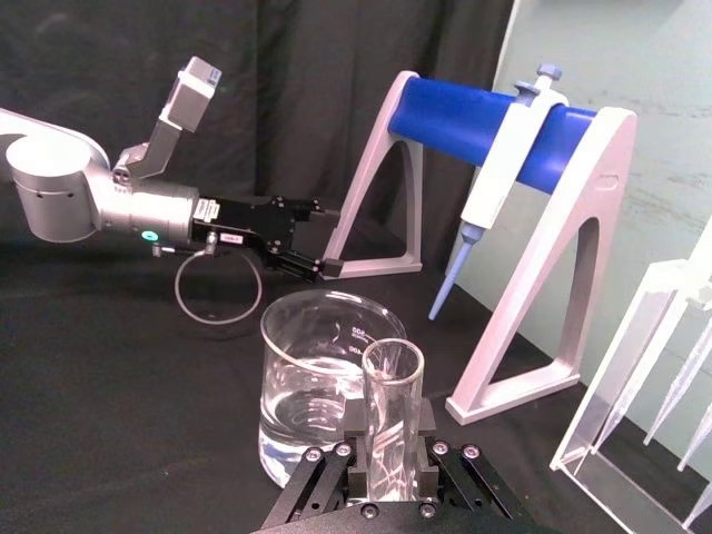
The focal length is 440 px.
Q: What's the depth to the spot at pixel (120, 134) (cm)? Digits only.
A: 75.3
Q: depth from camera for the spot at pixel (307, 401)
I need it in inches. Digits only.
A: 10.1
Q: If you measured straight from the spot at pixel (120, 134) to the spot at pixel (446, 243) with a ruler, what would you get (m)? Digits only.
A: 0.725
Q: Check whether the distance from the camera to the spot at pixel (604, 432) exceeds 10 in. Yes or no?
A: yes
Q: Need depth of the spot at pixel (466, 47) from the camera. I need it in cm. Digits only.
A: 87.9
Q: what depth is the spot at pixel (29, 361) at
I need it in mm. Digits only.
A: 379
